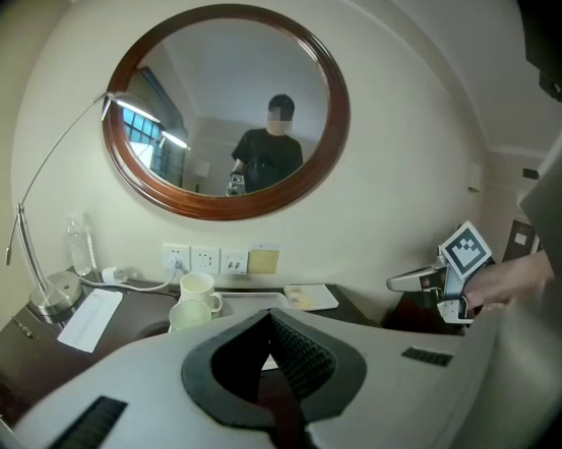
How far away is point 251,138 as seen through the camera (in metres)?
0.40

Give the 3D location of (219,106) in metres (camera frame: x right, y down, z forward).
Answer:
(-0.167, -0.337, 0.351)

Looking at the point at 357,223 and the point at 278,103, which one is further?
the point at 357,223

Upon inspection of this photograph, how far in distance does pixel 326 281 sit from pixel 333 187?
0.40 metres

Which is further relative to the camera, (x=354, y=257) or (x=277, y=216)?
(x=354, y=257)

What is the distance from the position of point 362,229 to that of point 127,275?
3.058 ft

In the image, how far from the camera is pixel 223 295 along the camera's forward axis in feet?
1.36

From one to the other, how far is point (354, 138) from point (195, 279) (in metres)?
0.69

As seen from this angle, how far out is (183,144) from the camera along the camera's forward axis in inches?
13.82

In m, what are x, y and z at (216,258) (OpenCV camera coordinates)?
(-0.205, 0.109, 0.459)

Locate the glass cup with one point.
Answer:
(188, 316)

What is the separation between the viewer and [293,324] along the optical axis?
0.08 m

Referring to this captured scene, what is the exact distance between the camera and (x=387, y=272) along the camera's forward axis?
0.78 meters

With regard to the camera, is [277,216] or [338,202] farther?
[338,202]

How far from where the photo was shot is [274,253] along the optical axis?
524 mm

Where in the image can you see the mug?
(198, 289)

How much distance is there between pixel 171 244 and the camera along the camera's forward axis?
0.41 m

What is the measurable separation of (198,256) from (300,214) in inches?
14.24

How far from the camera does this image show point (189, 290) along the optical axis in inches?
12.34
